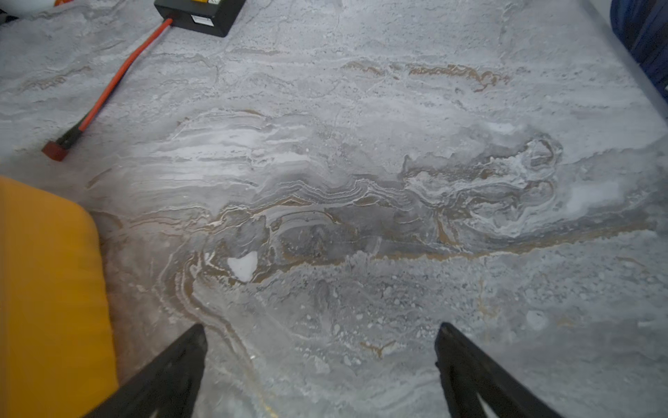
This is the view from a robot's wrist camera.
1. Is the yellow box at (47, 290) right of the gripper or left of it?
Going by the photo, left.
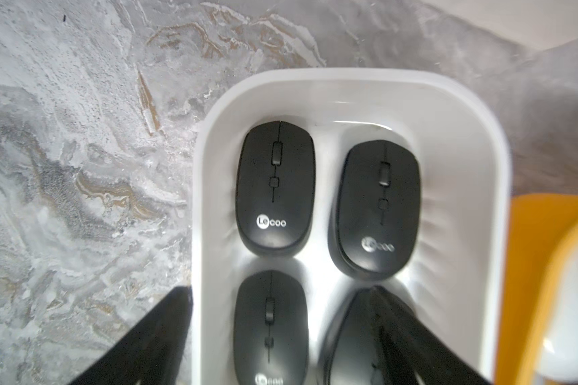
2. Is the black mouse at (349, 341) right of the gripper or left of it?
Going by the photo, right.
